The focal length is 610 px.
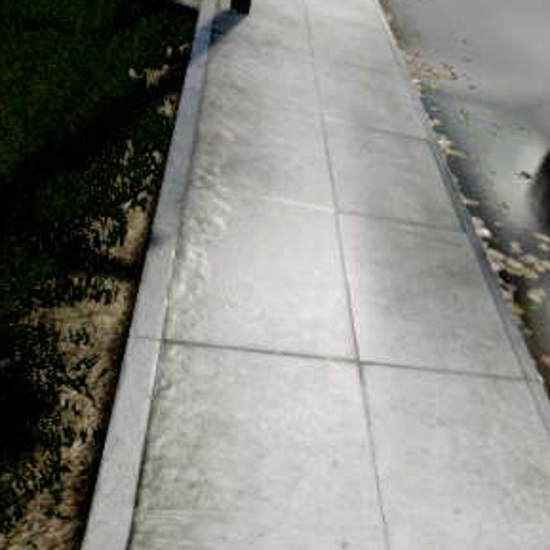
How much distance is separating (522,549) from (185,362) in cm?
232

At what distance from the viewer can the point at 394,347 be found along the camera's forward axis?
438 centimetres

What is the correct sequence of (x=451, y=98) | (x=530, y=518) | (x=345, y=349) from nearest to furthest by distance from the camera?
(x=530, y=518)
(x=345, y=349)
(x=451, y=98)

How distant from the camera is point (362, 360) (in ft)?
13.8

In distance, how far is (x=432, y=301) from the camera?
489cm

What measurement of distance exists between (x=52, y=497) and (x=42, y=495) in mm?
48

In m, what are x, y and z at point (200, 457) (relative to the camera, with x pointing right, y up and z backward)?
(-0.39, -1.02, -3.42)

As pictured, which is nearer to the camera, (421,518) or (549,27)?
(421,518)

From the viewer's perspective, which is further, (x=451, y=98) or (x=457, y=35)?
(x=457, y=35)

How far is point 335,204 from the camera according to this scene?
225 inches

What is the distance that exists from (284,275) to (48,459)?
2.18 meters

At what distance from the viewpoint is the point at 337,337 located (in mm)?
4345

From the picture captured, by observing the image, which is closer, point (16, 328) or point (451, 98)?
point (16, 328)

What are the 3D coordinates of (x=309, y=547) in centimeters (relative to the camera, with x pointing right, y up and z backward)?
(19, -142, -311)

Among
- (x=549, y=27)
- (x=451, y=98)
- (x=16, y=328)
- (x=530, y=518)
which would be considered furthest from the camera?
(x=549, y=27)

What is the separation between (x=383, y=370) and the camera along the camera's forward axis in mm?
4182

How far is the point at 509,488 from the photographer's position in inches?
141

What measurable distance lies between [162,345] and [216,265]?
3.01ft

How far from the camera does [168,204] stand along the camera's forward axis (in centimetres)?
518

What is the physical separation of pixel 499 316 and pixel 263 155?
277cm

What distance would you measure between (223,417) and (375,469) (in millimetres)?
959

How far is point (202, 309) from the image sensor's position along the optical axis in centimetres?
432

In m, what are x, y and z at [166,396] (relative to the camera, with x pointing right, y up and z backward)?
(-0.62, -0.73, -3.70)
